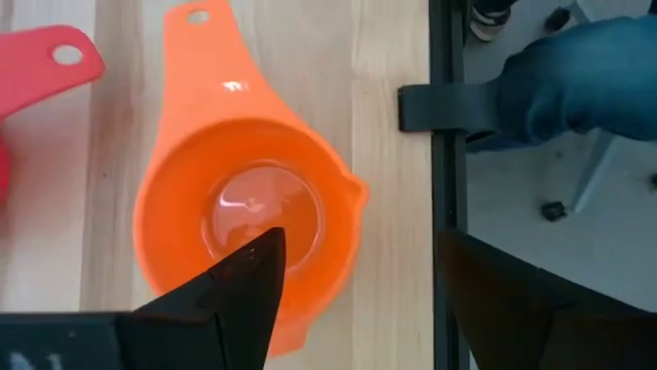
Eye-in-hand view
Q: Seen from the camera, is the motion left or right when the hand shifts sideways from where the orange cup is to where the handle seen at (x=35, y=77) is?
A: Left.
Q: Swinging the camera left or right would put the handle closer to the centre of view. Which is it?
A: Left.
